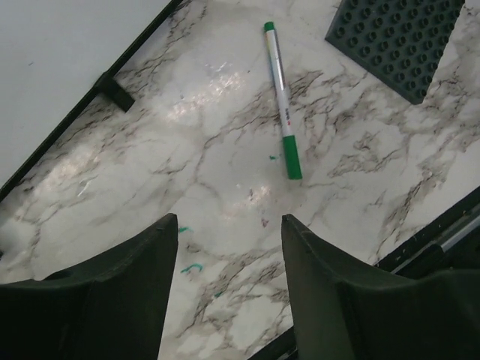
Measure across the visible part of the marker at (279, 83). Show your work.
Physical span ≈ 14.0 cm
Endpoints: (269, 21), (295, 178)
Apparent span = √((295 - 269)² + (178 - 21)²) = 159 px
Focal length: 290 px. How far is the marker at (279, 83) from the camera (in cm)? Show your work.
Depth = focal length · physical span / apparent span = 290 · 14.0 / 159 = 25.5 cm
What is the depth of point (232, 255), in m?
0.267
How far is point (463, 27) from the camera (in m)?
0.332
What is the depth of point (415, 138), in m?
0.322
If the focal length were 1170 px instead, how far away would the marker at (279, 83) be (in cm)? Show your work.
Depth = focal length · physical span / apparent span = 1170 · 14.0 / 159 = 103.0 cm
